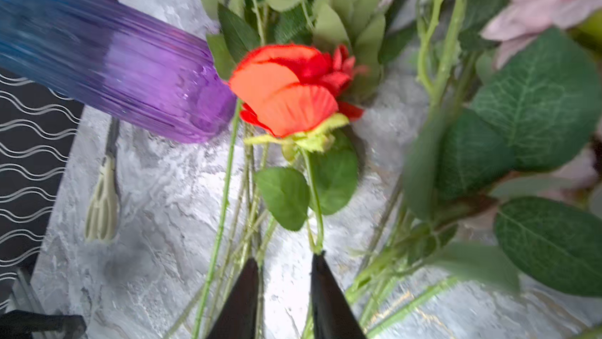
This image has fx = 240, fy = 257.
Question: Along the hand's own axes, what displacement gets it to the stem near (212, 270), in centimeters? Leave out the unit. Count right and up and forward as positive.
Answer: (-7.1, -13.9, 10.0)

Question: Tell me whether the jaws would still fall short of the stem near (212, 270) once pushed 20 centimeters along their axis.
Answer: no

